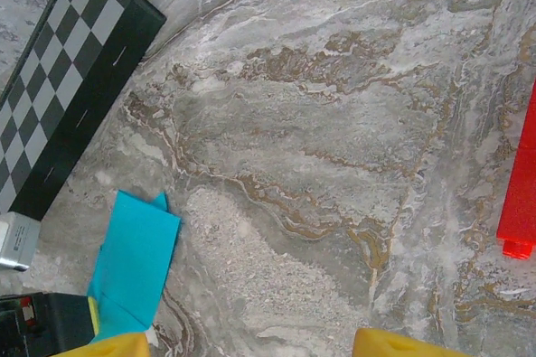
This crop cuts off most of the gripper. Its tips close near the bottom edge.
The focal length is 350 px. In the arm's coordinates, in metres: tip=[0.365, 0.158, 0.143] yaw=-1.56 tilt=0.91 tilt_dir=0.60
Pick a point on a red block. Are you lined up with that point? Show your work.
Red block: at (520, 196)
Spot straight below the gripper: (386, 328)
Gap right in the image ~ 0.068 m
Gap up in the image ~ 0.052 m
Image right, in the arm's axes = (cos(yaw), sin(yaw)) = (cos(-1.56), sin(-1.56)) = (0.011, -1.000)
Image up, in the arm's axes = (-sin(yaw), cos(yaw)) = (1.000, 0.011)
Move = gap right * image right + gap up * image up = 0.068 * (0.011, -1.000) + 0.052 * (1.000, 0.011) = (0.053, -0.067) m
Target = tip + move = (0.365, 0.158) + (0.053, -0.067) = (0.418, 0.091) m
Length of the move = sqrt(0.053**2 + (-0.067)**2) = 0.085 m
Lined up (within 0.02 m)? 0.085 >= 0.02, so no
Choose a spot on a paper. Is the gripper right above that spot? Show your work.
Paper: at (138, 255)
Spot straight below the gripper: (386, 328)
Gap right in the image ~ -0.206 m
Gap up in the image ~ 0.061 m
Image right, in the arm's axes = (cos(yaw), sin(yaw)) = (cos(-1.56), sin(-1.56)) = (0.011, -1.000)
Image up, in the arm's axes = (-sin(yaw), cos(yaw)) = (1.000, 0.011)
Move = gap right * image right + gap up * image up = -0.206 * (0.011, -1.000) + 0.061 * (1.000, 0.011) = (0.059, 0.207) m
Target = tip + move = (0.365, 0.158) + (0.059, 0.207) = (0.424, 0.365) m
Length of the move = sqrt(0.059**2 + 0.207**2) = 0.215 m
Lined up (within 0.02 m)? 0.215 >= 0.02, so no
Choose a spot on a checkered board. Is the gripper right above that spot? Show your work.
Checkered board: at (48, 97)
Spot straight below the gripper: (386, 328)
Gap right in the image ~ -0.327 m
Gap up in the image ~ 0.250 m
Image right, in the arm's axes = (cos(yaw), sin(yaw)) = (cos(-1.56), sin(-1.56)) = (0.011, -1.000)
Image up, in the arm's axes = (-sin(yaw), cos(yaw)) = (1.000, 0.011)
Move = gap right * image right + gap up * image up = -0.327 * (0.011, -1.000) + 0.250 * (1.000, 0.011) = (0.246, 0.330) m
Target = tip + move = (0.365, 0.158) + (0.246, 0.330) = (0.611, 0.488) m
Length of the move = sqrt(0.246**2 + 0.330**2) = 0.412 m
Lined up (within 0.02 m)? 0.412 >= 0.02, so no
